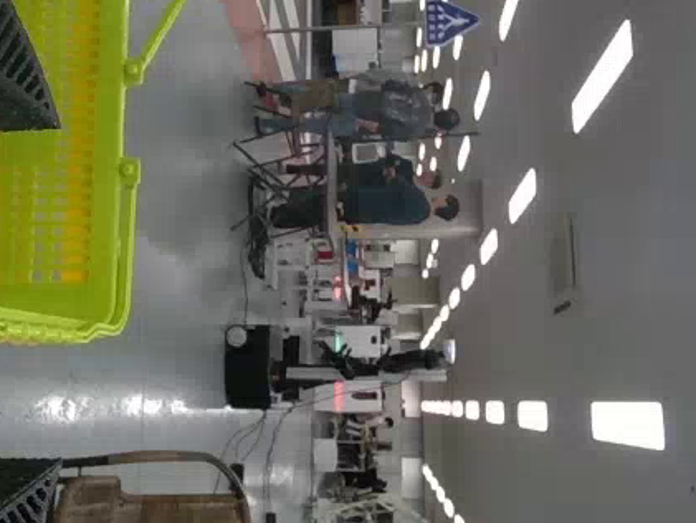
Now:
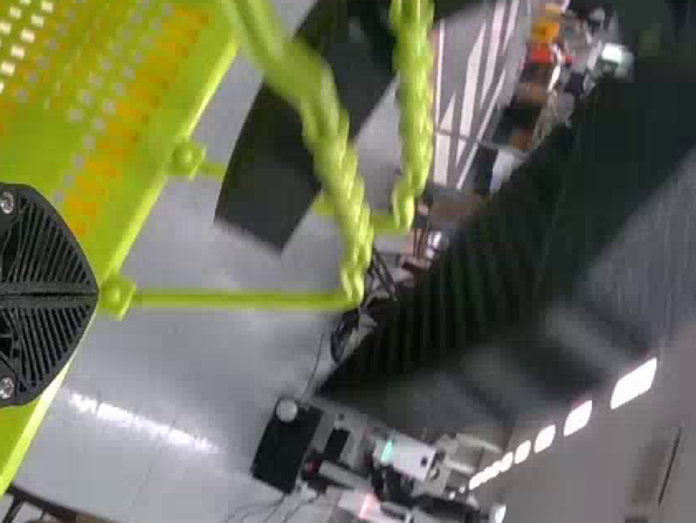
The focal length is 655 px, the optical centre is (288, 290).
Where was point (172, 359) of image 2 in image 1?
hidden
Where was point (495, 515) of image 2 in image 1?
[447, 349]
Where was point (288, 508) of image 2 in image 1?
[272, 423]
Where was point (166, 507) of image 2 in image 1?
hidden
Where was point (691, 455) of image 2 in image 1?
[586, 234]
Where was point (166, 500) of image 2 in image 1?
hidden
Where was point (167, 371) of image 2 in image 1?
[120, 336]
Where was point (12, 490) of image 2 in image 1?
[44, 463]
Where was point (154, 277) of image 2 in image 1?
hidden
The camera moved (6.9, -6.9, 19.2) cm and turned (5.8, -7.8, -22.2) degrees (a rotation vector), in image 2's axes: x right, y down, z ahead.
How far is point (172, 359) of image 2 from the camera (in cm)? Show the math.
Match in image 1: hidden, so can't triangulate
Estimated depth ≈ 264.1 cm
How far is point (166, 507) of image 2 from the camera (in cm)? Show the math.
Match in image 1: hidden, so can't triangulate
Estimated depth ≈ 313.1 cm
